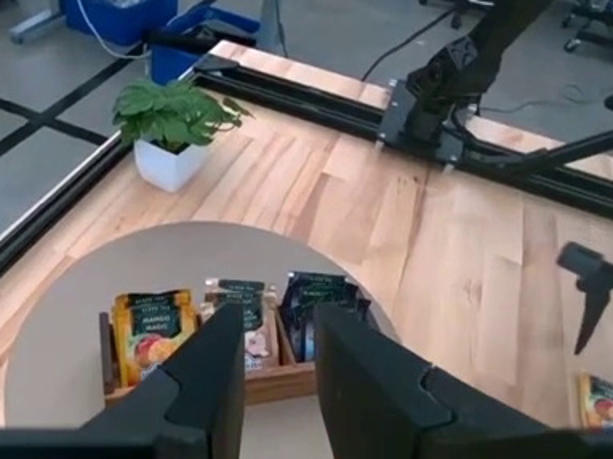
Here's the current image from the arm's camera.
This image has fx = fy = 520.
The point at (18, 88) and the point at (320, 128) differ in depth, and the closer of them is the point at (320, 128).
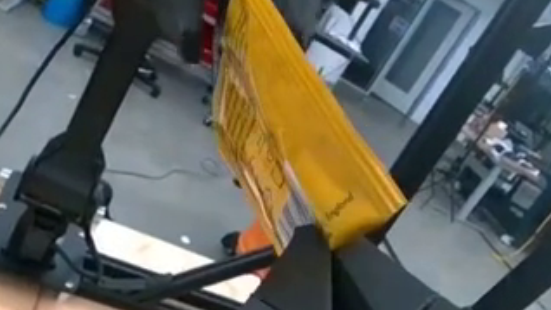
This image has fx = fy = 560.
The point at (172, 75) and the point at (399, 99) differ in depth, and the closer of them is the point at (172, 75).
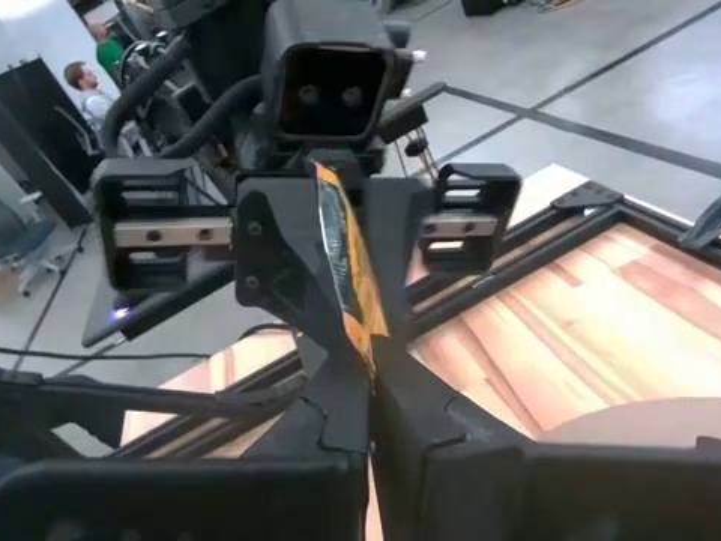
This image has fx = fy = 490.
The point at (0, 205) and the point at (394, 513) differ in depth, and the closer of them is the point at (394, 513).
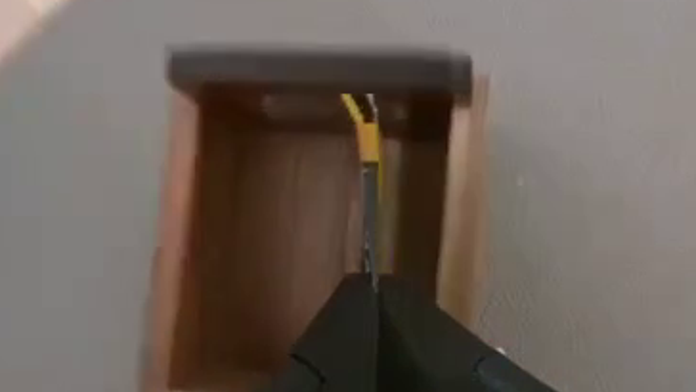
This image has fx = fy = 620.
The point at (178, 297) and the point at (691, 283) differ in depth, and the closer of them is the point at (178, 297).
